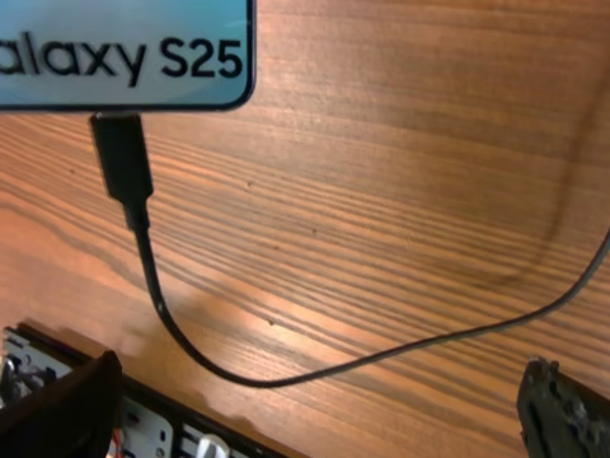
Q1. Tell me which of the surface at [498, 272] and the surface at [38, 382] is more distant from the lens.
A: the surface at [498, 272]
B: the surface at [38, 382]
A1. B

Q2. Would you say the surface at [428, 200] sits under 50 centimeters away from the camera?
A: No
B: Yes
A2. B

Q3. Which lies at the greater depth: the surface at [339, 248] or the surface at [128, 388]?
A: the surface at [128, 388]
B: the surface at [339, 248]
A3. A

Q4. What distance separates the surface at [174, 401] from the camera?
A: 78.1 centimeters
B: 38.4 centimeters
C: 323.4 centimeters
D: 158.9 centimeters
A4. B

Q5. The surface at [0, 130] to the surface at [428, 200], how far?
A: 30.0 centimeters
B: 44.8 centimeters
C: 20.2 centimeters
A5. B

